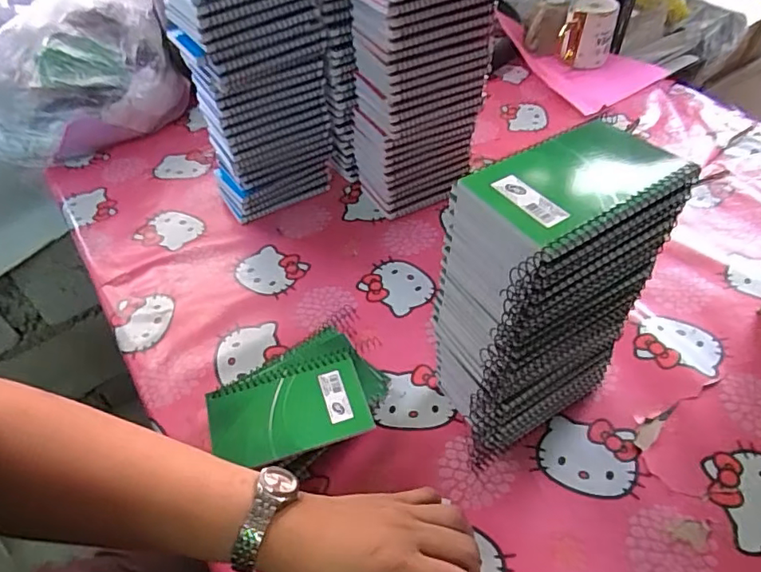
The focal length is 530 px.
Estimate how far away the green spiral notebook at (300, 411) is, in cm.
45.5
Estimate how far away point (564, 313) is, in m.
0.371
